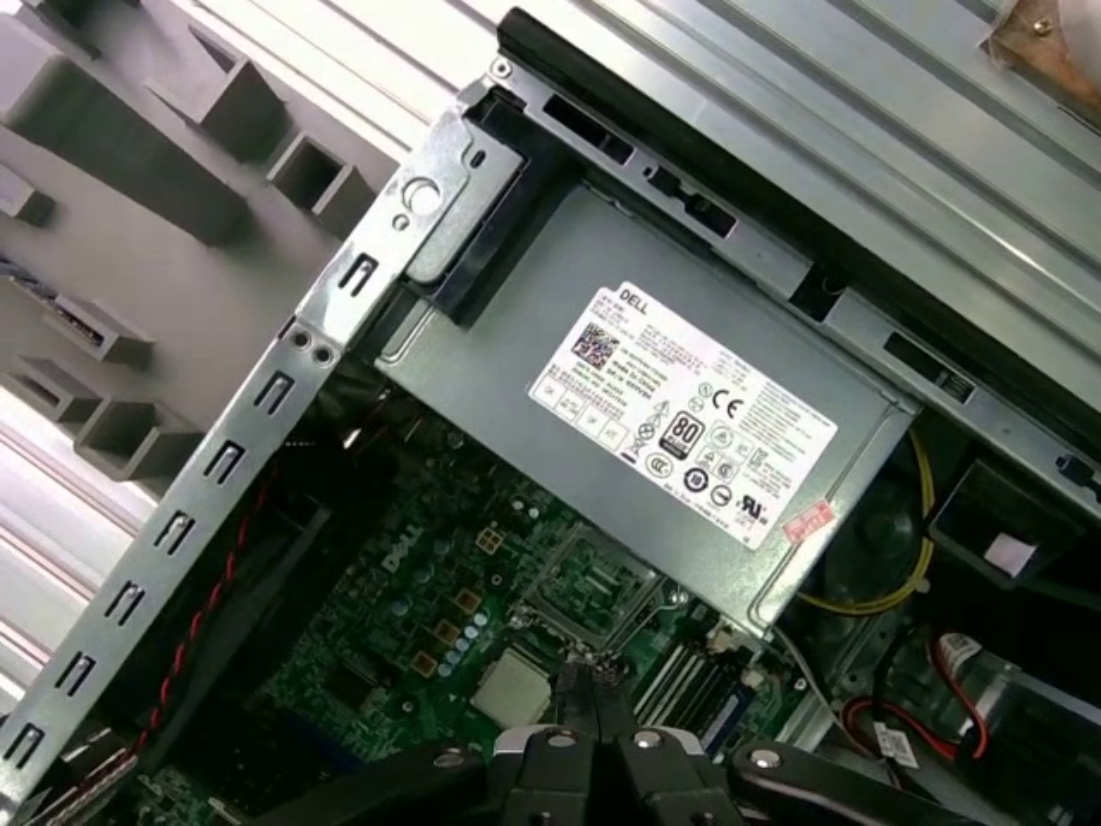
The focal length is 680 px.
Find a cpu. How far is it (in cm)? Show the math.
Pixel: (513, 687)
Edges: (486, 671), (541, 715)
Size in pixels = sqrt((541 - 486)^2 + (715 - 671)^2) = 70 px
Real size ≈ 3.4 cm
Distance from the camera = focal length * real size / size in pixels = 680 * 3.4 / 70 = 33.0 cm
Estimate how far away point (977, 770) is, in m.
0.251
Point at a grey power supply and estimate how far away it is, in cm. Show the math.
Pixel: (688, 415)
Edges: (506, 284), (838, 523)
Size in pixels = sqrt((838 - 506)^2 + (523 - 284)^2) = 409 px
Real size ≈ 11.5 cm
Distance from the camera = focal length * real size / size in pixels = 680 * 11.5 / 409 = 19.1 cm
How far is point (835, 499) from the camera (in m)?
0.191
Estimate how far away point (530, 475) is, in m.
0.191
